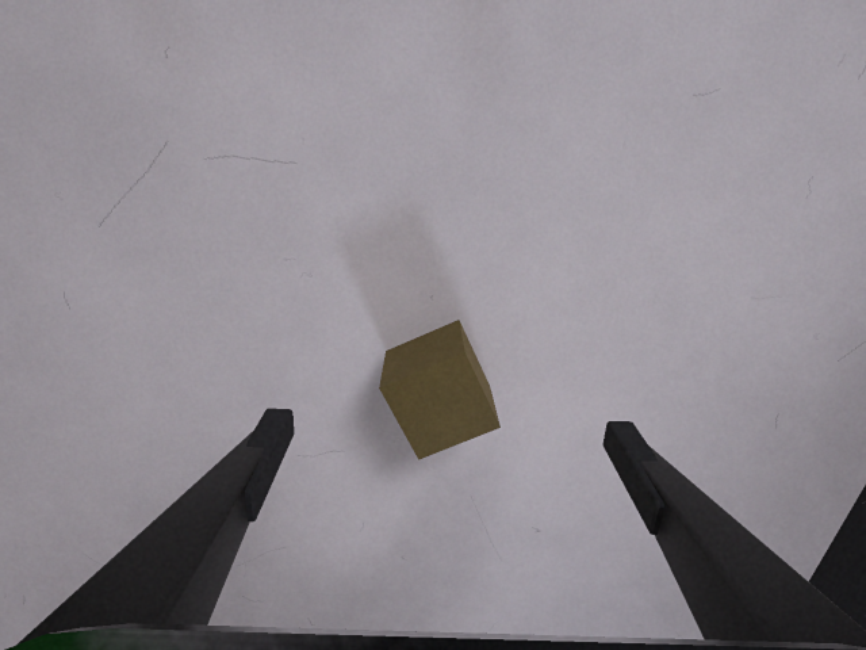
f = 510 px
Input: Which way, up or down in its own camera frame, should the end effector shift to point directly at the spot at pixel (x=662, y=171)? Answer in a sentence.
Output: Move the hand up.
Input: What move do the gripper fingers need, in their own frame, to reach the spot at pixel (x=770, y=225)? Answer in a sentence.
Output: The fingertips need to go 4.2 inches to the right, 1.5 inches up and 2.4 inches forward.
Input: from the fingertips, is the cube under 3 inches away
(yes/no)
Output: yes
